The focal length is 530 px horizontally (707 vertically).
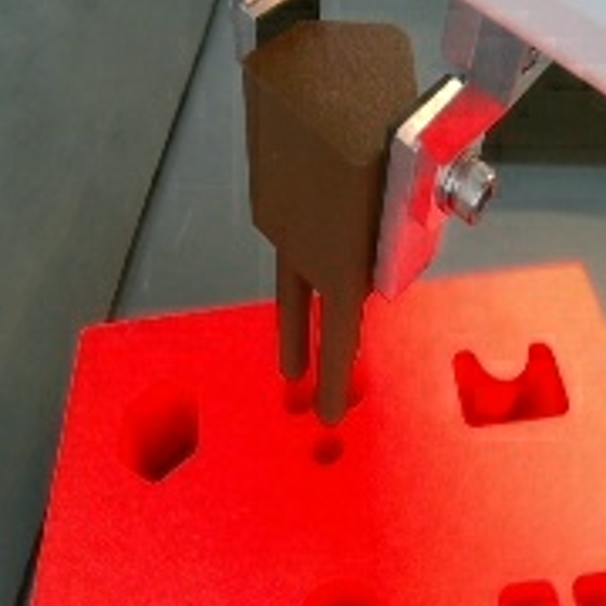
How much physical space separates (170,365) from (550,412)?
16.2 cm

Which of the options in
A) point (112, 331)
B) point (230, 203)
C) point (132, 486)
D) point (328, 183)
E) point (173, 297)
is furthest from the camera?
point (230, 203)

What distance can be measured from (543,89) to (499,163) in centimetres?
4.6

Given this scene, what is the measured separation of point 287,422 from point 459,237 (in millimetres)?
161

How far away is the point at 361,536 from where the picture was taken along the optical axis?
187 millimetres

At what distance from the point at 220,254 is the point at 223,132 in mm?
88

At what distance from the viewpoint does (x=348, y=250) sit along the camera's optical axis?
0.13 metres

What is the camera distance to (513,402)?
0.22m

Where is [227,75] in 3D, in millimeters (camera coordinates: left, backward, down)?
(59, -412, -133)

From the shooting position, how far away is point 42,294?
10.75 inches

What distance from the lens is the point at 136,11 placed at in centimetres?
37.9

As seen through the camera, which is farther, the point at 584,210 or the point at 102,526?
the point at 584,210

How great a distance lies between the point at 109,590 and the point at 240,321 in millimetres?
96

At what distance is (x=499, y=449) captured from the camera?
199 mm

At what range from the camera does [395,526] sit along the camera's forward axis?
0.617ft

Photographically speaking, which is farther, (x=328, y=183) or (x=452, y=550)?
(x=452, y=550)

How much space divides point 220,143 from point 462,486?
0.835 feet

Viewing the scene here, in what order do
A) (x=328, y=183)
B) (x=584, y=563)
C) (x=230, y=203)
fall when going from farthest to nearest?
1. (x=230, y=203)
2. (x=584, y=563)
3. (x=328, y=183)

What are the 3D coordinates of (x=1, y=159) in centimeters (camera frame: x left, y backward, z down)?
(15.9, -27.7, -5.7)

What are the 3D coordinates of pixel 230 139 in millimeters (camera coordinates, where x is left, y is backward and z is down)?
(51, -374, -87)

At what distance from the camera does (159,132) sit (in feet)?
1.19

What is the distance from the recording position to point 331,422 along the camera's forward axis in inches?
7.00

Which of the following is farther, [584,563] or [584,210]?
[584,210]
